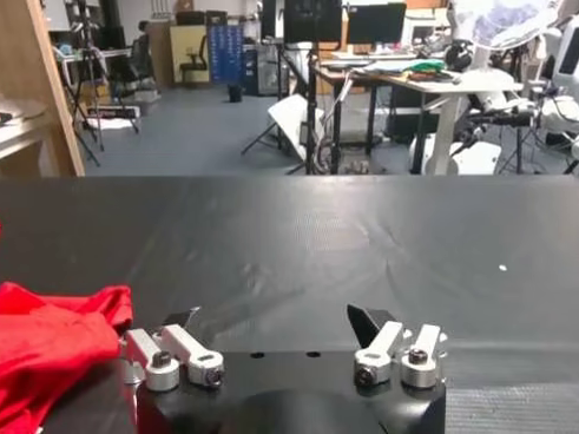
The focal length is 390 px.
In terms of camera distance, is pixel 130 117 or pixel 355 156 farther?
pixel 130 117

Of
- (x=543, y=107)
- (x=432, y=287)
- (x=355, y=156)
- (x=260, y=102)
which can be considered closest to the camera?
(x=432, y=287)

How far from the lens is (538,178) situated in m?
0.58

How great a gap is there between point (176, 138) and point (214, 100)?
2.09 m

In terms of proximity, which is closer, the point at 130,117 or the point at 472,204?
the point at 472,204

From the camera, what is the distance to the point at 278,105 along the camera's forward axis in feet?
10.59

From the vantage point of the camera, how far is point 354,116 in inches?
163.71

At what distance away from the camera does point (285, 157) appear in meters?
3.35

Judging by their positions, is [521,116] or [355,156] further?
[355,156]

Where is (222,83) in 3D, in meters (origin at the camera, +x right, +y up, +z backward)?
(-1.208, 2.374, -6.849)

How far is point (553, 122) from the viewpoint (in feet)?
4.38

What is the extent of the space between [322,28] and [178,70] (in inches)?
211.94

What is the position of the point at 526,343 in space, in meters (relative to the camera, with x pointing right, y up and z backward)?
(0.172, -0.093, -0.294)

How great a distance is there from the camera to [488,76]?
1443 mm

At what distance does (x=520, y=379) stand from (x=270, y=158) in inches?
123.50

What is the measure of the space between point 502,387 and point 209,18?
7.17 meters

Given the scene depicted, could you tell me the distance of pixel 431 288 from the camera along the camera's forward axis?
351 millimetres

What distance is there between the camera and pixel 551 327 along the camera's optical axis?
1.018 ft

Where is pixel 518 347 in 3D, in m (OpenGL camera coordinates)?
(0.164, -0.094, -0.291)

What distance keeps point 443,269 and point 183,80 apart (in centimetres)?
711.8

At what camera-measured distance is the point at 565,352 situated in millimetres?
287

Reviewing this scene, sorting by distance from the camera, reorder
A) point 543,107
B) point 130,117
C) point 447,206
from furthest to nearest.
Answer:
point 130,117 → point 543,107 → point 447,206

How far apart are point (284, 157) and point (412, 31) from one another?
2.73 metres
